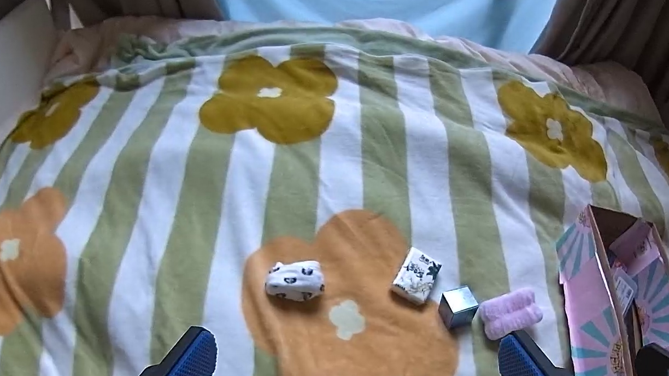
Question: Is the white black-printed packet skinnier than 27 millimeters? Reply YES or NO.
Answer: NO.

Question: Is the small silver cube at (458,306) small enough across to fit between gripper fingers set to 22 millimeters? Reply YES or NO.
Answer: NO.

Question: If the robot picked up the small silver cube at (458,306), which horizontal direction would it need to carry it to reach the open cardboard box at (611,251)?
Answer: Right.

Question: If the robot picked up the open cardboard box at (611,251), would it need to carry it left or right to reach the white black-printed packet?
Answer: Left.

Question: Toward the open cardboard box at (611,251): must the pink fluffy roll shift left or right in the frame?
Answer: Right.

